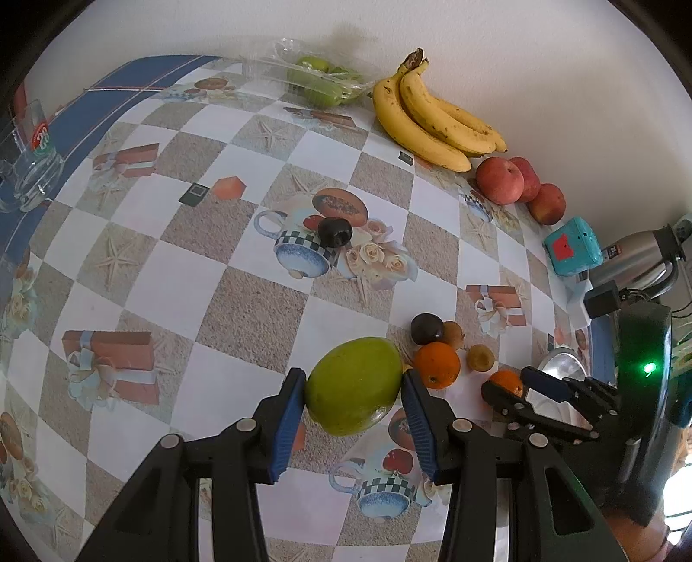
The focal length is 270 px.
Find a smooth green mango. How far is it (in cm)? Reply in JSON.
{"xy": [353, 385], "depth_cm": 10.3}
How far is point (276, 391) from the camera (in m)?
0.168
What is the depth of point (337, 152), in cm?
25.5
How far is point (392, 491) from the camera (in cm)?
16.6
